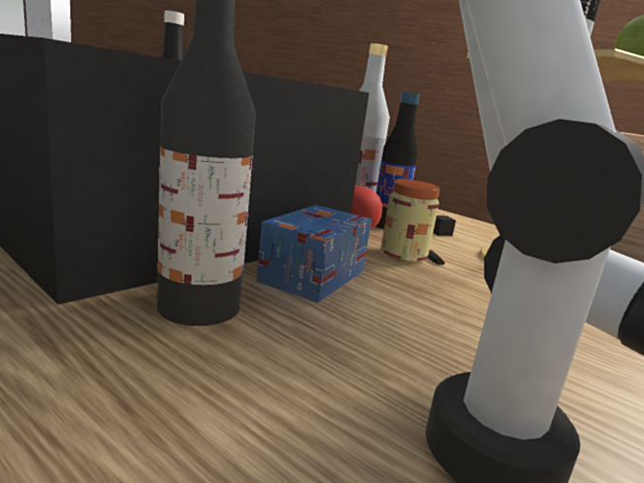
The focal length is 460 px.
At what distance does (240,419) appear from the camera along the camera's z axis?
0.303 m

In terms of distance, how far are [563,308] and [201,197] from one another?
0.273m

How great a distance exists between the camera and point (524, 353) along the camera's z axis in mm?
248

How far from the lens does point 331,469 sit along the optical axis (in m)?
0.271

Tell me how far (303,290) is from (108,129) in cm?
23.7

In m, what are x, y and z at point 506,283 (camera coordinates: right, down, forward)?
(0.104, 0.024, 0.252)

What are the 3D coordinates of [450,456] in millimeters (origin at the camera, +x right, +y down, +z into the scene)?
(77, 129, 269)

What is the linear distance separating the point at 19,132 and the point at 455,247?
0.598 m

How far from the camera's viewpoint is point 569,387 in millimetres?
385

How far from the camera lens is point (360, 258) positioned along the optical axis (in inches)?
22.26

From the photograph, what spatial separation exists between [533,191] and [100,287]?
38.7 centimetres

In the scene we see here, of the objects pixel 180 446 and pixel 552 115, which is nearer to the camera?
pixel 552 115

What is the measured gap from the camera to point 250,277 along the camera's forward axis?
0.525 m

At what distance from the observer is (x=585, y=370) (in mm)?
416

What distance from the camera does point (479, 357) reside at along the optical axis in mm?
275

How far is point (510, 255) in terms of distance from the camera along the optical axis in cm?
25.0

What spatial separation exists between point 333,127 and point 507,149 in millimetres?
400

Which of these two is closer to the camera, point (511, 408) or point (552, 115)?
point (552, 115)

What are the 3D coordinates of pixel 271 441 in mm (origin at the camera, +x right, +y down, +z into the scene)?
(-31, 125, 287)

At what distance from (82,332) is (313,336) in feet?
0.625
